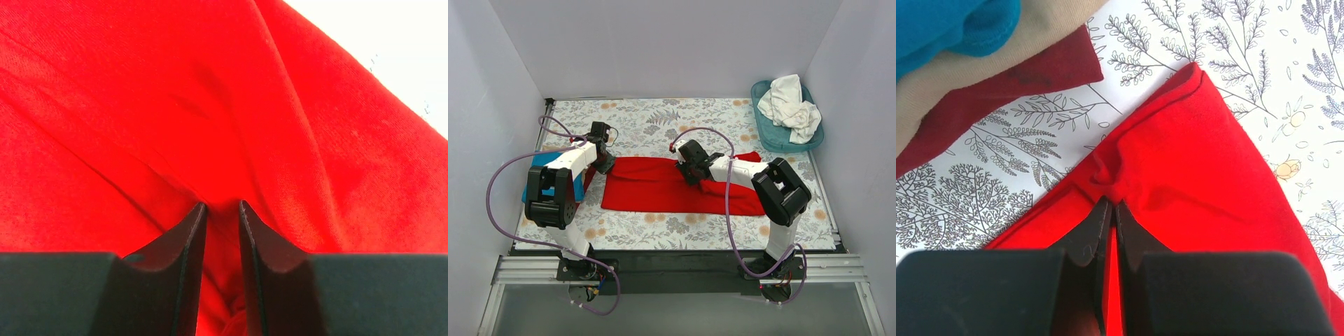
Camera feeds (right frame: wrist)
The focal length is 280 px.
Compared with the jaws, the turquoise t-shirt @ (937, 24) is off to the left.
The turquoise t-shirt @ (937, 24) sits 0.06 m from the camera.
